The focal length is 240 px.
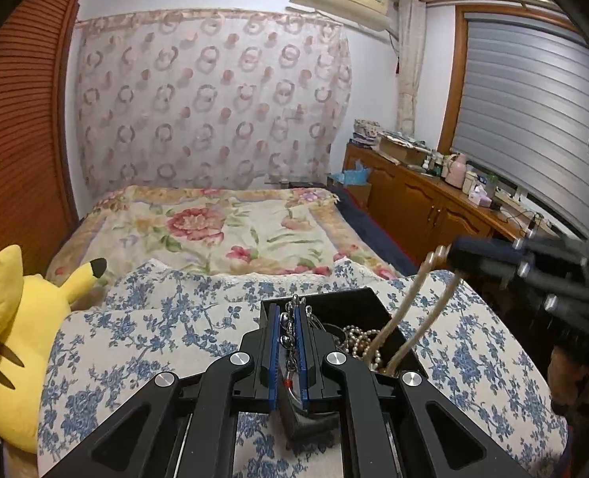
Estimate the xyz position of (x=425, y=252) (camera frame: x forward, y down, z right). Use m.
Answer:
(1.438, 0.080, 0.863)

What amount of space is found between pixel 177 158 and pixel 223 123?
1.509 ft

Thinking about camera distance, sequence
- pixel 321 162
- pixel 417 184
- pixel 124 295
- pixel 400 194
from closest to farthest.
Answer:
pixel 124 295
pixel 417 184
pixel 400 194
pixel 321 162

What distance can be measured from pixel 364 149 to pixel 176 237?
5.614 feet

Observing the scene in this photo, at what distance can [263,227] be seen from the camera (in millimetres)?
1042

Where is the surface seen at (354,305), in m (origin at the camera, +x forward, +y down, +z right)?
(0.268, 0.076, 0.070)

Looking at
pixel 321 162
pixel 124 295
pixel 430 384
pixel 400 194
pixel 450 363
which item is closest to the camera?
pixel 430 384

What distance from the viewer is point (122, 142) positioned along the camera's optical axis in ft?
4.746

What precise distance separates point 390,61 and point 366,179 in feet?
4.246

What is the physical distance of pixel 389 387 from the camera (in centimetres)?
6.6

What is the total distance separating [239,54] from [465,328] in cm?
205.0

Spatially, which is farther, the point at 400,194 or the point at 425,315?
the point at 400,194

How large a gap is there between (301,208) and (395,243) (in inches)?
19.59

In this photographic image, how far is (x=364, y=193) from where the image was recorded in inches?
73.53

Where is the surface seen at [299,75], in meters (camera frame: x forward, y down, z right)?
(1.667, -1.337, 0.048)

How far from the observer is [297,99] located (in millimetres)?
1782

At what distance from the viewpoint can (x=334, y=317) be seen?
0.267 meters

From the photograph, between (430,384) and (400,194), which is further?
(400,194)

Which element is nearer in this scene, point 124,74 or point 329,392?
point 329,392

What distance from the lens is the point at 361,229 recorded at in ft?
3.778

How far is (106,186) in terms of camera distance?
1550 millimetres

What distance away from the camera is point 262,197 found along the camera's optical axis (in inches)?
50.99

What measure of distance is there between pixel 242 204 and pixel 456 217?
1.220 metres
